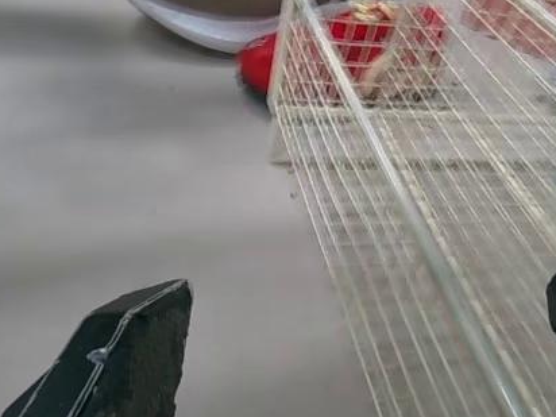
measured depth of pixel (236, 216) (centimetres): 27.3
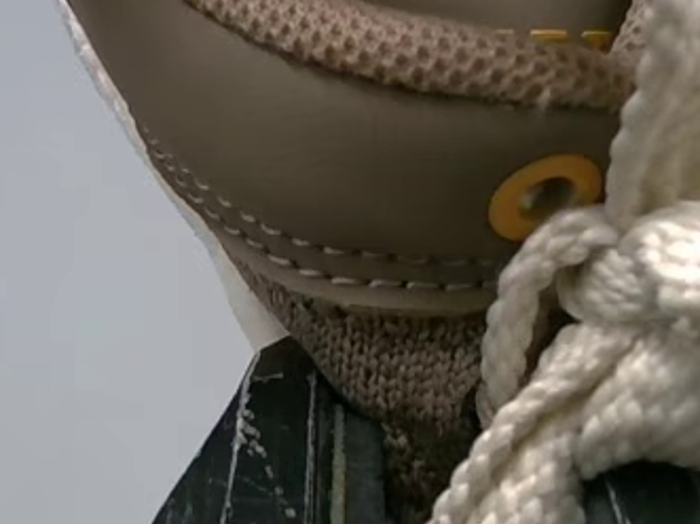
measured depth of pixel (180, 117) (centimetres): 7.0
